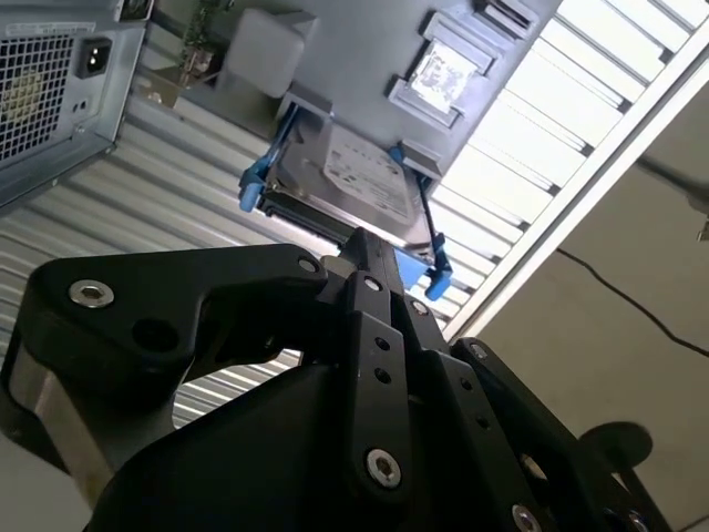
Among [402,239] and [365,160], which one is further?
[365,160]

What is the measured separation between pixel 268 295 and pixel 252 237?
31.2 centimetres

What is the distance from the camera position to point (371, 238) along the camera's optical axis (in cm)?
15.4

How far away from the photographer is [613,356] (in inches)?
60.46

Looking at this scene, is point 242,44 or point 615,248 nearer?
point 242,44

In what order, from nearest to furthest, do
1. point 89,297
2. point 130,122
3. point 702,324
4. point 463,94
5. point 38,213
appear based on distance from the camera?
point 89,297
point 463,94
point 130,122
point 38,213
point 702,324

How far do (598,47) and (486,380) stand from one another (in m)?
0.32

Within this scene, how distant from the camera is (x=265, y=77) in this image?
0.632 ft

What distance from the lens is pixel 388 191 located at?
273 millimetres

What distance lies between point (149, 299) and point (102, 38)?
289mm

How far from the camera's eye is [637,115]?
1.117 feet

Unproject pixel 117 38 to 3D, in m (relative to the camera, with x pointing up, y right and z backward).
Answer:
(0.156, -0.162, -0.298)

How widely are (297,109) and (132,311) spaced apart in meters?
0.26

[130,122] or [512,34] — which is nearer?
[512,34]

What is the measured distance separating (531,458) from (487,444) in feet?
0.08

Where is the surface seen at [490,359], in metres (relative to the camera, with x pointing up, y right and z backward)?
(-0.024, 0.035, -0.113)

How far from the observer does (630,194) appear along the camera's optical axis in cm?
121.4

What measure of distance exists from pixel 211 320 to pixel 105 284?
0.02 m

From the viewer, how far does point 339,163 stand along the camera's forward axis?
0.27 m

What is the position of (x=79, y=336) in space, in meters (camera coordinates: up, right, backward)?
(-0.010, -0.040, -0.064)

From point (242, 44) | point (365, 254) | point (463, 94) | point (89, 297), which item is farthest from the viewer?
point (463, 94)

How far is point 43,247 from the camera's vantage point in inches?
15.82

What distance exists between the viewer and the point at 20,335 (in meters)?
0.07
